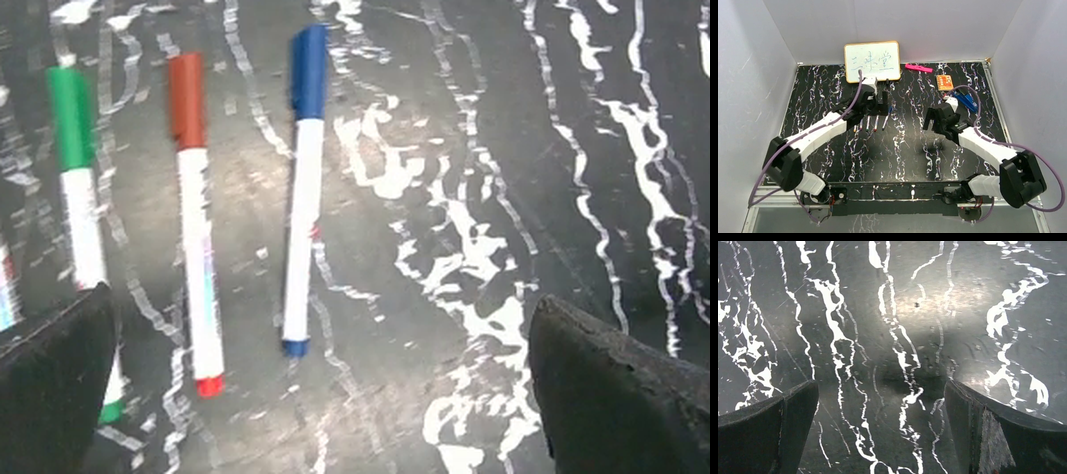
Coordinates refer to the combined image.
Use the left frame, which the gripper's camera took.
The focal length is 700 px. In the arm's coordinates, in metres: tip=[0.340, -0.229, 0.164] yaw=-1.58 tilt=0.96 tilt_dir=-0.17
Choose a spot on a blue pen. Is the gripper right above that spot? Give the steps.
Blue pen: pixel (297, 234)
Where the gripper would land: (243, 290)
Error right in the image ≈ 0.023 m
Error up in the image ≈ 0.024 m
Image right, in the arm's axes = (cos(yaw), sin(yaw)) = (cos(-1.58), sin(-1.58)) = (-0.009, -1.000)
Image up, in the arm's axes = (-sin(yaw), cos(yaw)) = (1.000, -0.009)
Move = error right × image right + error up × image up = 0.023 × (-0.009, -1.000) + 0.024 × (1.000, -0.009) = (0.024, -0.023) m
Goal = tip + move = (0.340, -0.229) + (0.024, -0.023) = (0.364, -0.252) m
Length of the move = √(0.024² + (-0.023)²) = 0.033 m
Lined up (within 0.02 m)? 0.033 ≥ 0.02, so no
